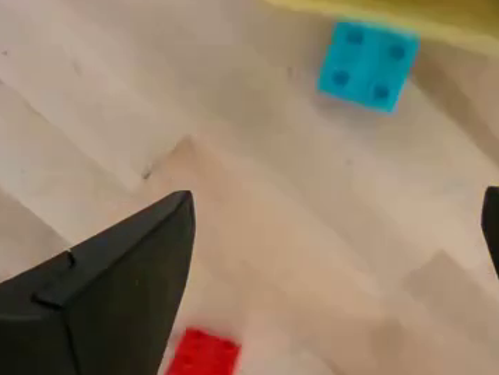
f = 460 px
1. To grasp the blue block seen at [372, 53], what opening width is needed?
about 0.031 m
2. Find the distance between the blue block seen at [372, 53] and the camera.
about 0.171 m
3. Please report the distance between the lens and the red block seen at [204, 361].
about 0.224 m
